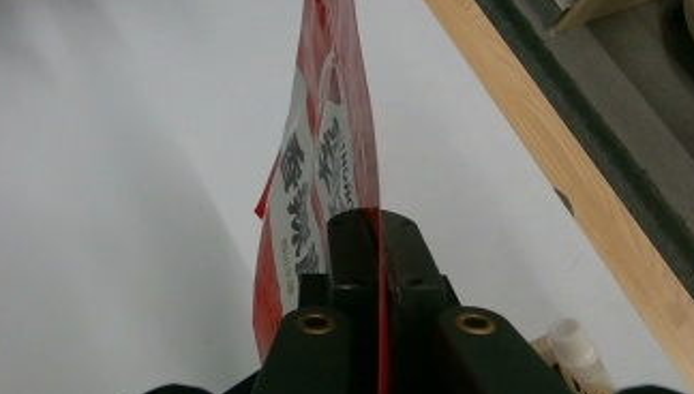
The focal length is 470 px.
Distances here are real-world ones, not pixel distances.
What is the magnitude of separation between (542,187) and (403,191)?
5.73 inches

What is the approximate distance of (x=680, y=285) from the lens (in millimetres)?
479

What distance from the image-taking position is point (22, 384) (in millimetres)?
283

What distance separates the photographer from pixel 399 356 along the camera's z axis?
0.077 meters

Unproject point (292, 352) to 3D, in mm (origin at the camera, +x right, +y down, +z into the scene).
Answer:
(-8, 22, 64)

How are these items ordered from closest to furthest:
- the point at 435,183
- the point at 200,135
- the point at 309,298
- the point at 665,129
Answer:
the point at 309,298, the point at 200,135, the point at 435,183, the point at 665,129

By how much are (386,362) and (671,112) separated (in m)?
1.775

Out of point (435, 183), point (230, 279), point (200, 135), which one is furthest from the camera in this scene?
point (435, 183)

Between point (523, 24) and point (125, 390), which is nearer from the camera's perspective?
point (125, 390)

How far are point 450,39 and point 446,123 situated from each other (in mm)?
109

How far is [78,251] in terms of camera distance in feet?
1.067

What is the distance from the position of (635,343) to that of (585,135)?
1102mm

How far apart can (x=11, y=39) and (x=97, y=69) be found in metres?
0.073

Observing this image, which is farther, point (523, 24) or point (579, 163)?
point (523, 24)

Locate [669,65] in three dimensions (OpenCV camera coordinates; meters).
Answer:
(1.067, -0.435, 1.601)

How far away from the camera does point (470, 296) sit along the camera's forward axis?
0.390 m

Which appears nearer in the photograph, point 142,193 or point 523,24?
point 142,193

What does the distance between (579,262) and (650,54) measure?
59.33 inches

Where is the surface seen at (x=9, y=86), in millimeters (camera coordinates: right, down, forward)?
(-270, -88, 363)

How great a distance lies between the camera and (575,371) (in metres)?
0.224

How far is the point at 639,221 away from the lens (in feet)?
4.265

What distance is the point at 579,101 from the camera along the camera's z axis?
142.9 cm

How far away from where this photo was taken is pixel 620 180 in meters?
1.342
